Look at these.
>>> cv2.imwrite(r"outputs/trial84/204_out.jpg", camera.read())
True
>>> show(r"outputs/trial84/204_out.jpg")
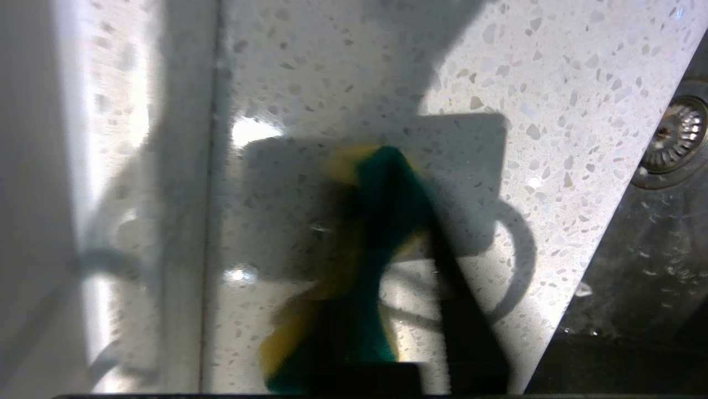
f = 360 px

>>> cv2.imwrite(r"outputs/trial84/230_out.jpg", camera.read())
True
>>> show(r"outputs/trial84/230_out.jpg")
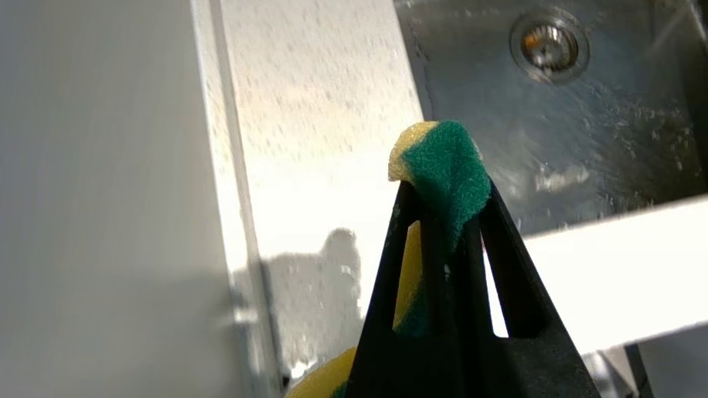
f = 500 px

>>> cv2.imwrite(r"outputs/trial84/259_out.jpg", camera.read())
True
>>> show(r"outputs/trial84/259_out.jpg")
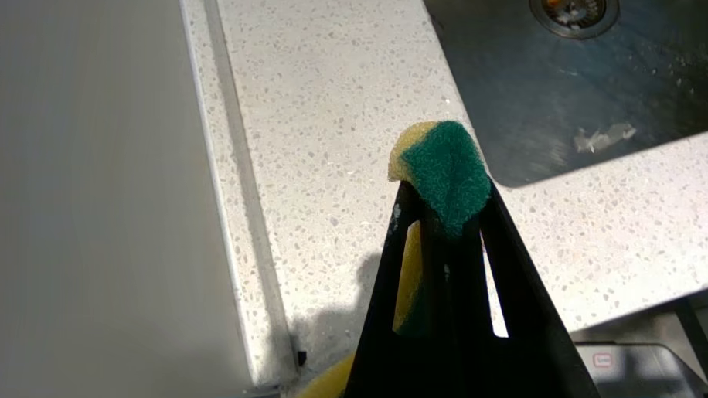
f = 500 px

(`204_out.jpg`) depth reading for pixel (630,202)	41.1 cm
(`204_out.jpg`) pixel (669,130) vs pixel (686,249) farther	Pixel (686,249)
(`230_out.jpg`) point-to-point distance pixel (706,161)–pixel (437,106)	39.1 cm
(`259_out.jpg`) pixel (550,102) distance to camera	61.0 cm
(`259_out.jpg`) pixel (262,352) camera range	28.1 cm
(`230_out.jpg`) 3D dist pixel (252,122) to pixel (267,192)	6.3 cm
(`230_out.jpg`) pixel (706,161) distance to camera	66.0 cm
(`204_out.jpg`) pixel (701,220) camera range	42.3 cm
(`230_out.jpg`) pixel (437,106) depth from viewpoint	69.2 cm
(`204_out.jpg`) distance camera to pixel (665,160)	38.6 cm
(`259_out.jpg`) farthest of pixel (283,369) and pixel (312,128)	Pixel (312,128)
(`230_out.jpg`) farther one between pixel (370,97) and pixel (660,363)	Pixel (660,363)
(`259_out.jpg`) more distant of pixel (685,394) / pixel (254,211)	Pixel (685,394)
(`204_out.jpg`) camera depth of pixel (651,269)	44.5 cm
